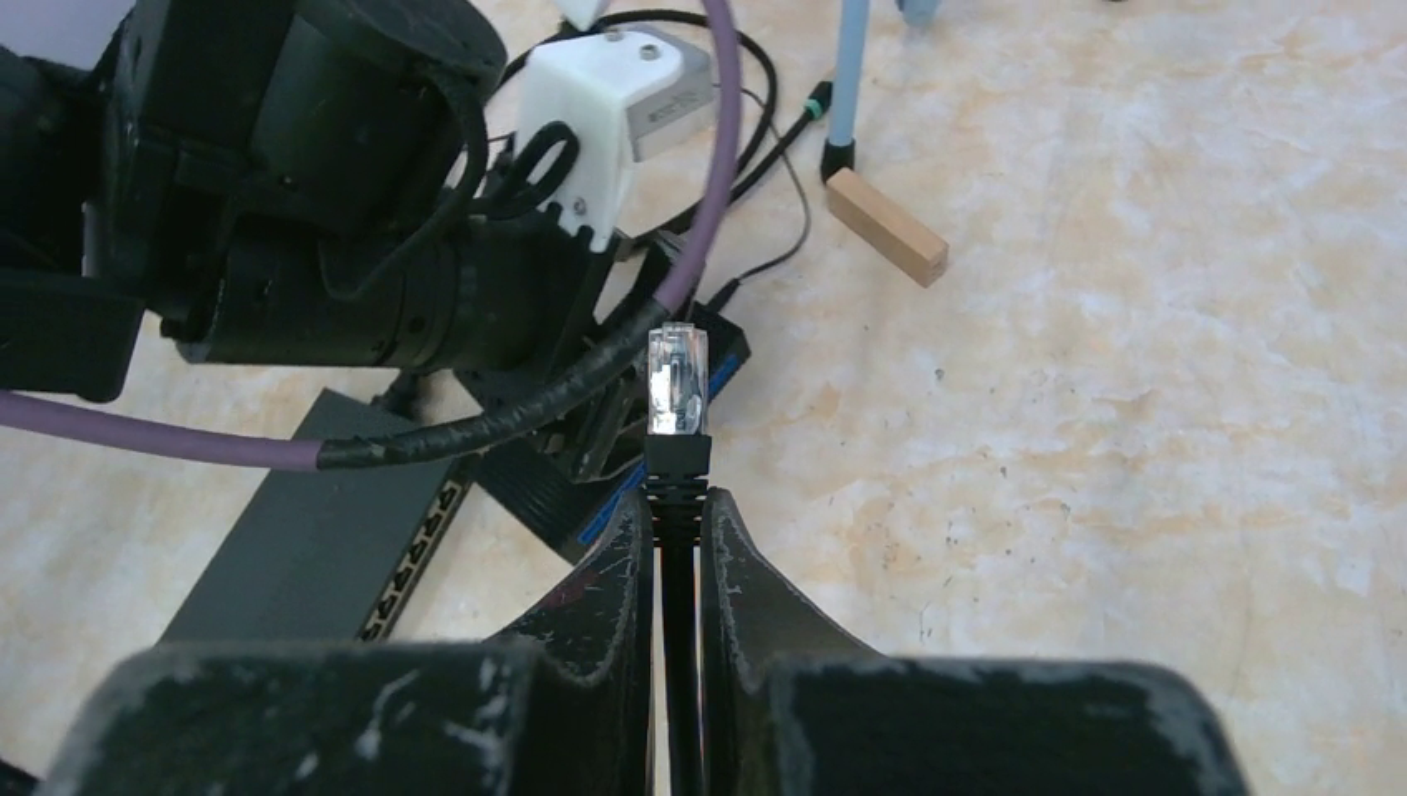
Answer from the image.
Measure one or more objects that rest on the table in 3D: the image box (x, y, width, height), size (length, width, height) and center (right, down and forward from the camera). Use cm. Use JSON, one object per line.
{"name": "wooden block", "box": [826, 169, 123, 118], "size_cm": [7.6, 1.8, 2.5], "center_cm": [9.6, -8.8, 37.9]}

